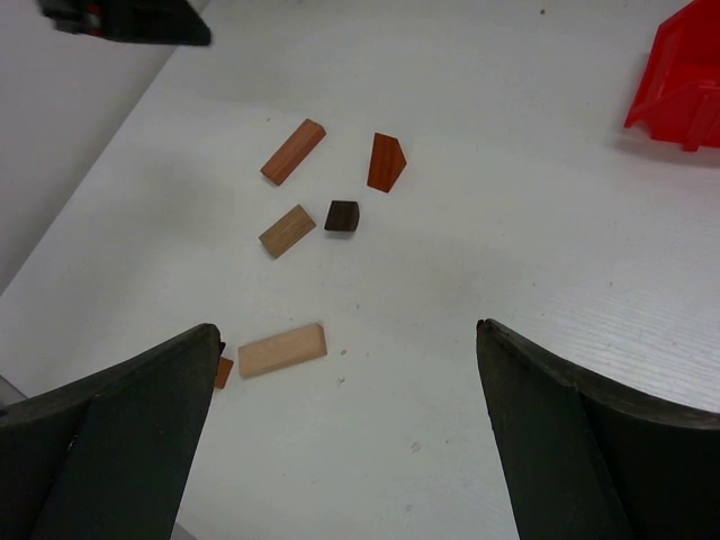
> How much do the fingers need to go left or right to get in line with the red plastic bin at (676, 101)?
Estimate: 25.8 centimeters to the right.
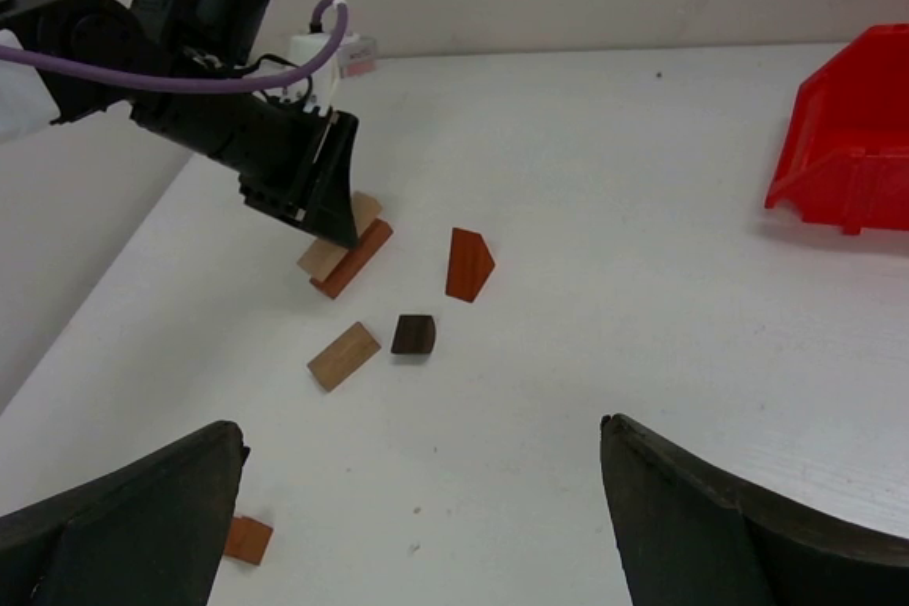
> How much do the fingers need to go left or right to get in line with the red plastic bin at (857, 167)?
Estimate: 26.1 centimeters to the right.
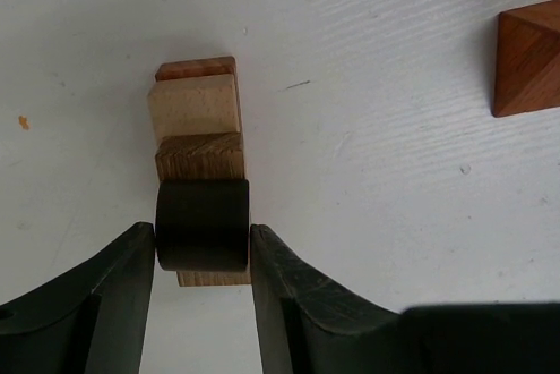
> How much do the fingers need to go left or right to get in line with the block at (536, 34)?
Estimate: 10.6 centimeters to the right.
